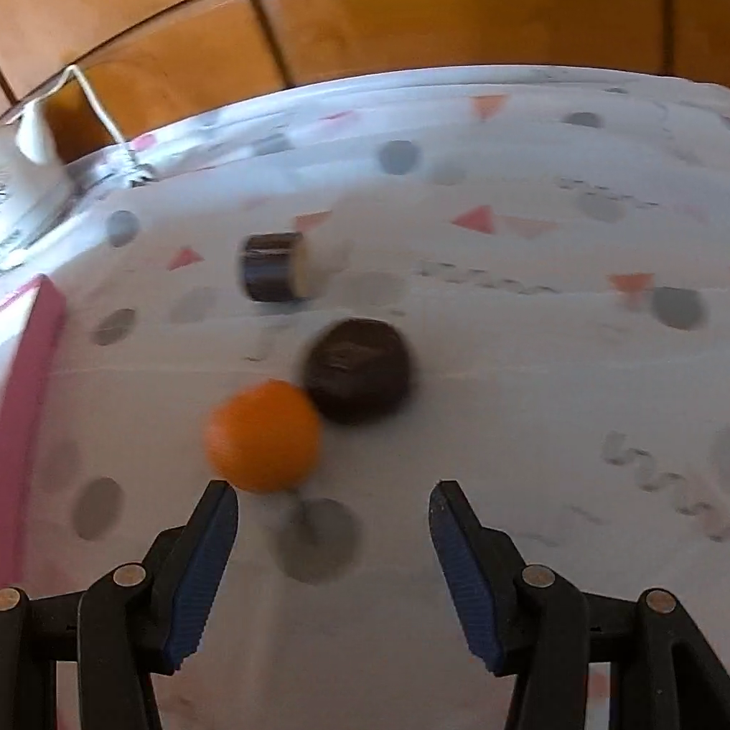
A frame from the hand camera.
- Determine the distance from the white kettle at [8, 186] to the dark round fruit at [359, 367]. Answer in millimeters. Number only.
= 459
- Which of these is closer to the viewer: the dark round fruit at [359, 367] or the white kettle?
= dark round fruit
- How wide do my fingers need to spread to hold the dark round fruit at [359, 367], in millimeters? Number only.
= 40
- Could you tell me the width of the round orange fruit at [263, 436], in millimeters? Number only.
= 40
